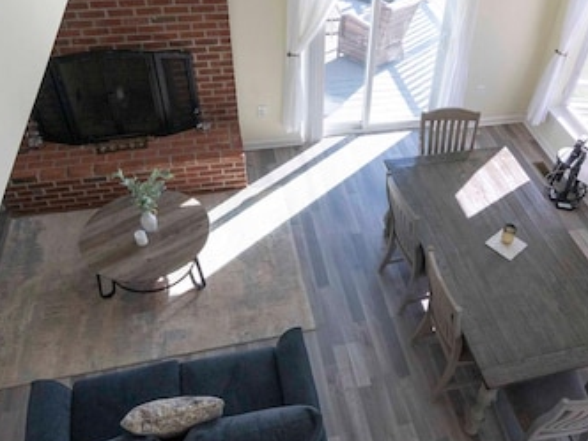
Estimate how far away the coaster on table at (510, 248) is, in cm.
363.5
